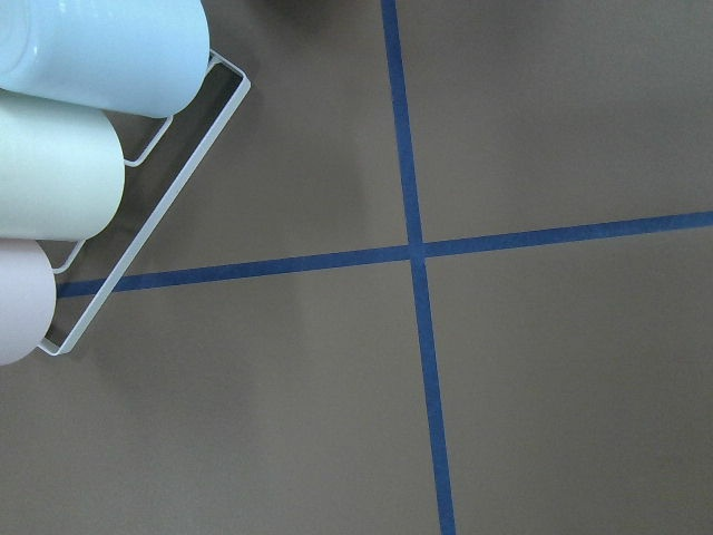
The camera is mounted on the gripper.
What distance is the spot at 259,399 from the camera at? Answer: Its depth is about 350 millimeters.
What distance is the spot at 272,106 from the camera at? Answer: Its depth is about 353 millimeters.
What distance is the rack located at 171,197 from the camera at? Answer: Its depth is about 351 millimeters.
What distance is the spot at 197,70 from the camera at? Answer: Its depth is about 258 millimeters.
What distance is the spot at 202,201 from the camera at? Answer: Its depth is about 354 millimeters.
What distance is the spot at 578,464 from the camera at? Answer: Its depth is about 339 millimeters.
